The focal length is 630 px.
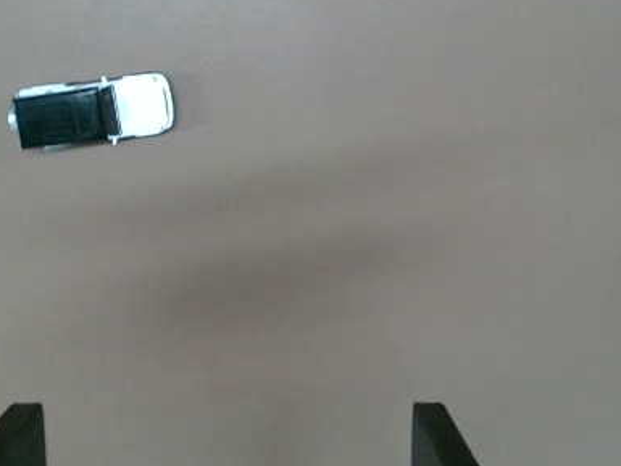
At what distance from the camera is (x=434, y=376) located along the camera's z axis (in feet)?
2.061

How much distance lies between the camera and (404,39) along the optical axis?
1.755 feet

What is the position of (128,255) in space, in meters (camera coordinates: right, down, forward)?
(-0.167, 0.020, 0.566)

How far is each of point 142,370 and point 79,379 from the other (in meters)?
0.061

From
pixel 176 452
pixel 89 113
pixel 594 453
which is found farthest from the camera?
pixel 594 453

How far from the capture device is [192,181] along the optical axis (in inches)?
21.77

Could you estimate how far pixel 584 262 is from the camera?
61.0 centimetres

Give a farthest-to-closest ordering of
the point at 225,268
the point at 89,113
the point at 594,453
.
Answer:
1. the point at 594,453
2. the point at 225,268
3. the point at 89,113

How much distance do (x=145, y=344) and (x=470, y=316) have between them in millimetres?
308

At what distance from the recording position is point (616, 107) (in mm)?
570

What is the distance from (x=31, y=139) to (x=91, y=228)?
10.0 cm

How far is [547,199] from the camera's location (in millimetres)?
588

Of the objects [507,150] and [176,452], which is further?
[176,452]

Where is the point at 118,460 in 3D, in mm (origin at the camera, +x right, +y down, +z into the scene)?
(-190, 223, 622)

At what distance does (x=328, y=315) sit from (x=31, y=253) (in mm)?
280

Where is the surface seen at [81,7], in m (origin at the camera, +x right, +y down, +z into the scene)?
(-0.194, -0.190, 0.502)

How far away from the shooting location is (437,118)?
21.94 inches

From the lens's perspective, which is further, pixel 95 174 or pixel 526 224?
pixel 526 224

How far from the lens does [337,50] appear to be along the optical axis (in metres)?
0.532

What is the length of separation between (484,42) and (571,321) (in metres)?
0.282

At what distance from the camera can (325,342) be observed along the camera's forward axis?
1.994ft

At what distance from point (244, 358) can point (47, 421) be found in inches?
7.92

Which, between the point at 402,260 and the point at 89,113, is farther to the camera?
the point at 402,260
